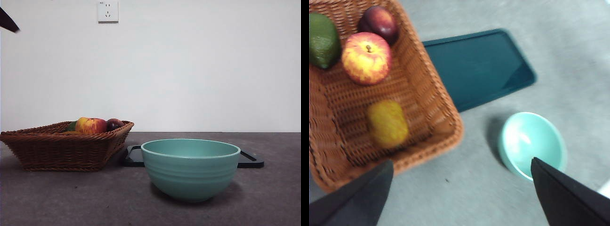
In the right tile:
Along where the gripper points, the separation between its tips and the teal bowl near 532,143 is 0.27 m.
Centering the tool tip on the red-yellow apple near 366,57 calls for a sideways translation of 0.13 m to the left.
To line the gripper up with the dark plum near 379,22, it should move 0.13 m to the left and 0.09 m up.
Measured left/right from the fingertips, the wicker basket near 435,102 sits 0.05 m to the left.
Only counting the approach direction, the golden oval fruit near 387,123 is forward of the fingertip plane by 0.16 m.
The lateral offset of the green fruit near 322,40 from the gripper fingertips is 0.20 m to the left.
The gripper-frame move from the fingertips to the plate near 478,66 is 0.03 m to the right, 0.01 m up and 0.36 m forward.
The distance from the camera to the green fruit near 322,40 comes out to 0.30 m.
